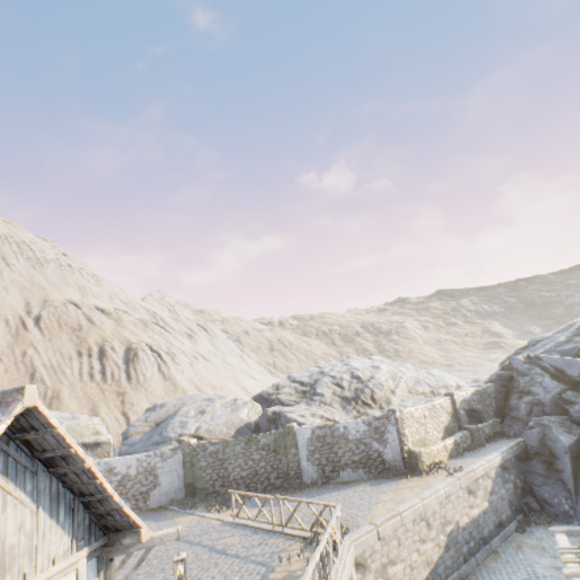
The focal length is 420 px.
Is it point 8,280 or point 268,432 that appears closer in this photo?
point 268,432

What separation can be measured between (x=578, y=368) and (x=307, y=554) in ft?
66.4

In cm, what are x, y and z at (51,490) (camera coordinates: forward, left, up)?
(798, 418, -352)

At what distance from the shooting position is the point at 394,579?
1547 cm

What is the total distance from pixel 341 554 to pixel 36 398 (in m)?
10.9

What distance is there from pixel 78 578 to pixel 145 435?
23065mm

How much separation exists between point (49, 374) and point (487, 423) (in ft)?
152

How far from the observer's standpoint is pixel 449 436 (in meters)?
25.6

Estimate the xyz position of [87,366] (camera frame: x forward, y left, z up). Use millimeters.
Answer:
(53422, 24414, -9177)

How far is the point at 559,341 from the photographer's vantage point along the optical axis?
2994cm

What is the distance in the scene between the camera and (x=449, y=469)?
67.9ft

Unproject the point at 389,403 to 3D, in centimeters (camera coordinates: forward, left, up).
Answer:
(3017, -716, -802)

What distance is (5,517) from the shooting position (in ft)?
23.4

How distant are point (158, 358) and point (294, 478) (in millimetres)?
37978

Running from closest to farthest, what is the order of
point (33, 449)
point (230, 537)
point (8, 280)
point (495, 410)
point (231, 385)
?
point (33, 449) → point (230, 537) → point (495, 410) → point (231, 385) → point (8, 280)

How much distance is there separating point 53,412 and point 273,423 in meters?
15.1

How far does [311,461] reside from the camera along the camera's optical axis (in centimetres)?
2369

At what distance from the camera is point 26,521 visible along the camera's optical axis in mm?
7454

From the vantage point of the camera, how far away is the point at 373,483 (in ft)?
70.6

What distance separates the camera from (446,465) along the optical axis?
2237 centimetres

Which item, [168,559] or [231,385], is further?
[231,385]

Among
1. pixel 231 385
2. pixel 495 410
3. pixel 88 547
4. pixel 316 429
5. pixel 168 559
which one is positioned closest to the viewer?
pixel 88 547

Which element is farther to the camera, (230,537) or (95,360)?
(95,360)
